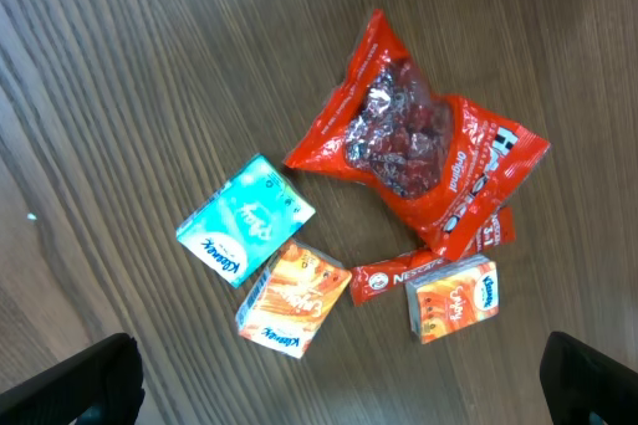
To be in line with the packet at (x=304, y=280), the fingertips should slide 1.0 inches left.
The remaining forward travel before the fingers are even with the red candy bag at (x=411, y=142) is 7.4 inches.
Relative to the gripper, the red candy bag at (x=411, y=142) is on the right.
